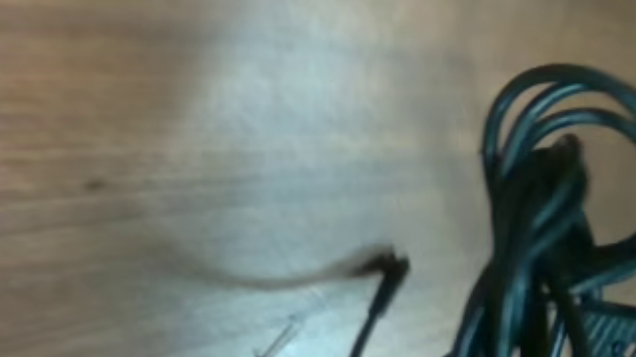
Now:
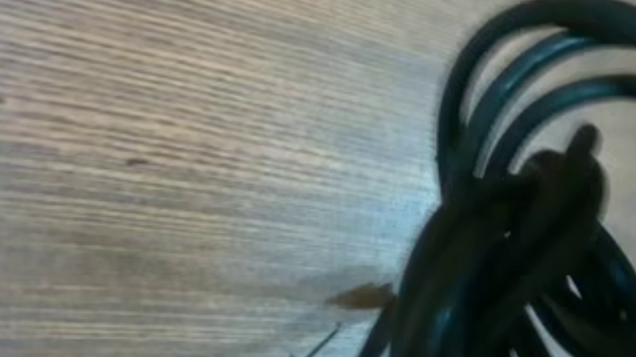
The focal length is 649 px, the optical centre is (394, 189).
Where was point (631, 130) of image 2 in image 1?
[499, 64]
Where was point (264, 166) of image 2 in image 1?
[210, 162]
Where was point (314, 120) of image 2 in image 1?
[246, 112]
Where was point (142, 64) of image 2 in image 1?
[87, 93]
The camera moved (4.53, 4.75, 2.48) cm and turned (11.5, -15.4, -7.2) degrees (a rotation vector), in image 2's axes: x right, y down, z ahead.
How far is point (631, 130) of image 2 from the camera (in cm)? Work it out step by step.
In image 1: (499, 64)
Lens distortion: small
Without the rotation = (499, 64) rotated by (-11.5, 15.4, 7.2) degrees = (696, 218)
Disparity in y = 218 - 130 = 88 px
Pixels from centre = 218 - 189 = 29 px
Depth = (focal length · move down - pixels from centre · move ahead) / disparity = (649 · 4.75 - 29 · 2.48) / 88 = (3082.75 - 71.92) / 88 = 3010.83 / 88 = 34.2 cm
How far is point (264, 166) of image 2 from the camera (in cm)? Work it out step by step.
In image 1: (210, 162)
Lens distortion: small
Without the rotation = (210, 162) rotated by (-11.5, 15.4, 7.2) degrees = (385, 281)
Disparity in x = 385 - 264 = 121 px
Pixels from centre = 385 - 394 = -9 px
Depth = (focal length · move right - pixels from centre · move ahead) / disparity = (649 · 4.53 - (-9) · 2.48) / 121 = (2939.97 - (-22.32)) / 121 = 2962.29 / 121 = 24.5 cm
